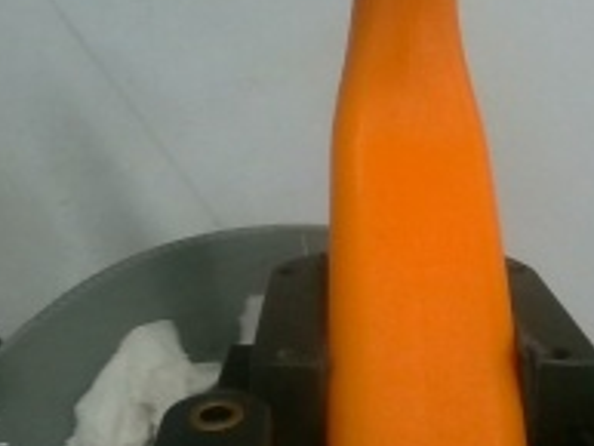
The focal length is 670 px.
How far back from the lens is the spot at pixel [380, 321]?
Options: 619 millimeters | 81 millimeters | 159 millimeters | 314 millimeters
81 millimeters
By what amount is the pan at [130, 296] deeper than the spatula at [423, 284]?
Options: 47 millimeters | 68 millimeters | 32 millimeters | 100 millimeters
100 millimeters
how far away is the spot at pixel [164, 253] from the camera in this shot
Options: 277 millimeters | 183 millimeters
183 millimeters
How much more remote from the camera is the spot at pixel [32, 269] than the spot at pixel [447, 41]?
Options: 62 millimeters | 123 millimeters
123 millimeters
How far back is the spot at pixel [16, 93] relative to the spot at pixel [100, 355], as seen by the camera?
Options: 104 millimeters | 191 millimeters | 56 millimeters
104 millimeters
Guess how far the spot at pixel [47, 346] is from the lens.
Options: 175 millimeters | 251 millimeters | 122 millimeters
175 millimeters
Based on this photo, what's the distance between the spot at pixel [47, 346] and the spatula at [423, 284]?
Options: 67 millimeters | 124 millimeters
124 millimeters
